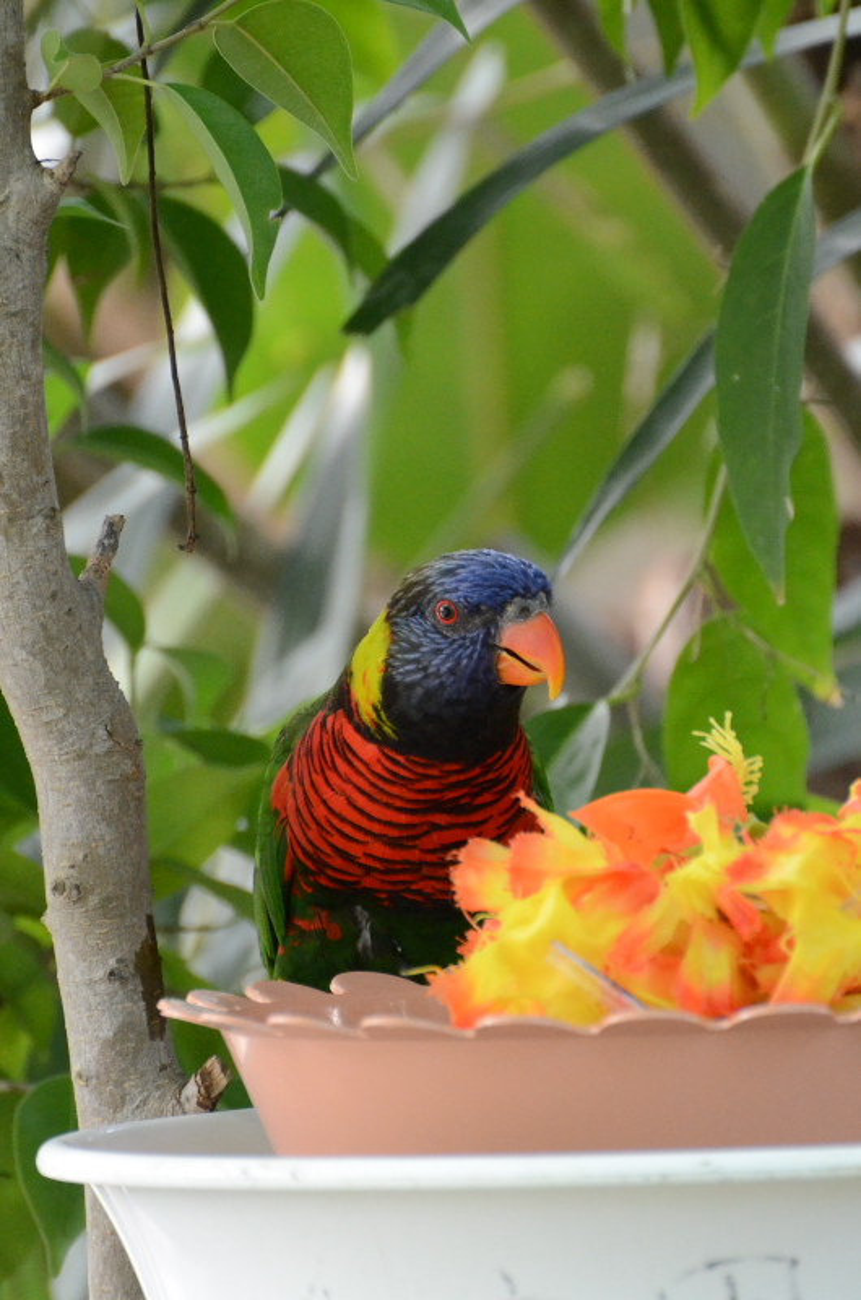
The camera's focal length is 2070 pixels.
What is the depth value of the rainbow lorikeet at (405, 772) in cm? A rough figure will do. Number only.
59
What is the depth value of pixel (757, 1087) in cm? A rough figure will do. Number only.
35
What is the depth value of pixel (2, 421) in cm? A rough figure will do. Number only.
42
